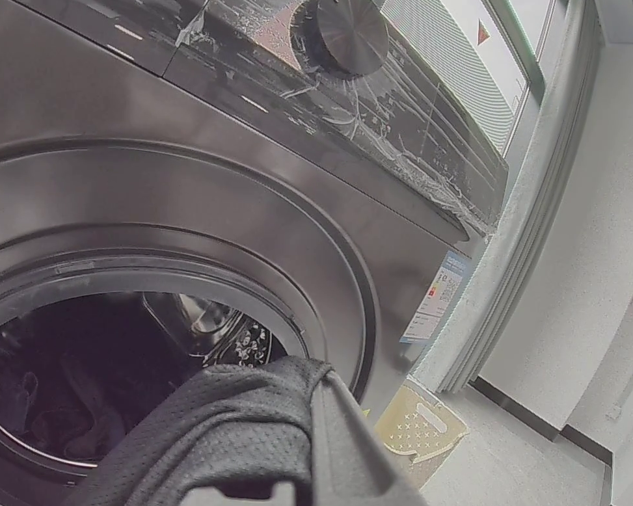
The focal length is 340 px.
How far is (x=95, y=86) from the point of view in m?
0.127

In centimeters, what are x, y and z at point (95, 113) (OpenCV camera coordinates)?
(-10.6, -6.4, 13.3)

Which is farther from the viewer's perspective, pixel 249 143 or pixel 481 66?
pixel 481 66

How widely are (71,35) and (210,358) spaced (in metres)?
0.585

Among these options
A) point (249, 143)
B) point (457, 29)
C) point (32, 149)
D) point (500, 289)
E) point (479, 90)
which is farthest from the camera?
point (500, 289)

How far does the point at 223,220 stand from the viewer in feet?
0.666

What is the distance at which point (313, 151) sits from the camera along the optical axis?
0.205 m

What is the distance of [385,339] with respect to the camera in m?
0.343

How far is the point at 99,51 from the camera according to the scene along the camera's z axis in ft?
0.393

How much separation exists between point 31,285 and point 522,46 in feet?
7.408

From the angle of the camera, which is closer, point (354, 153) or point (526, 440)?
point (354, 153)

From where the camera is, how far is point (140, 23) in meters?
0.122

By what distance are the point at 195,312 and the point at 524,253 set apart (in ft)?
6.492

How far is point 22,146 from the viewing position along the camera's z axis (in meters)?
0.121

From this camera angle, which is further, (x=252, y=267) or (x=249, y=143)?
(x=252, y=267)

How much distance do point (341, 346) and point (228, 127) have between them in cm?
22.3

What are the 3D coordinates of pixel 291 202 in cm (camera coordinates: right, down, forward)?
(-1.6, -3.3, 21.8)

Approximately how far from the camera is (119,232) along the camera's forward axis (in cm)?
17.1

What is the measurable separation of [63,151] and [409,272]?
28.7 centimetres

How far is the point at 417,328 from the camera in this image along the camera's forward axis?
37.0 cm

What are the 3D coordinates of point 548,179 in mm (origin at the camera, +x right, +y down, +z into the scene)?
(1397, -387, 1779)

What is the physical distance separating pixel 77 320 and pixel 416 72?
517 millimetres

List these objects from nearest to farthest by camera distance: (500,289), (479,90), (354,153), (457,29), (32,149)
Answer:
(32,149), (354,153), (457,29), (479,90), (500,289)
